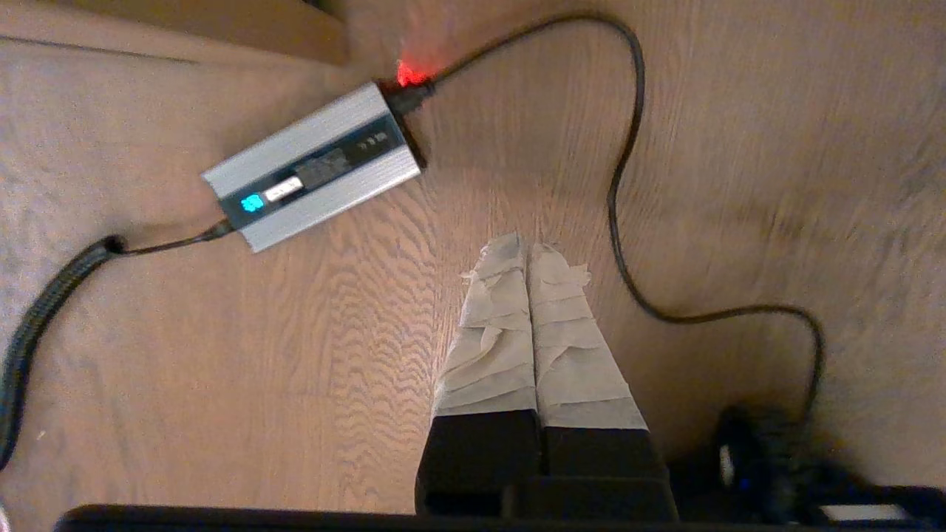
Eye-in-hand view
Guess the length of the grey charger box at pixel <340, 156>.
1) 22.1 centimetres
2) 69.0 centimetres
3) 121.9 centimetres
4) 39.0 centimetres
1
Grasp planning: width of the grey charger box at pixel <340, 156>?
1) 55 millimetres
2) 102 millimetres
2
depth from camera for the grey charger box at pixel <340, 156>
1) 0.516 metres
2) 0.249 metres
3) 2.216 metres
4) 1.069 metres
1
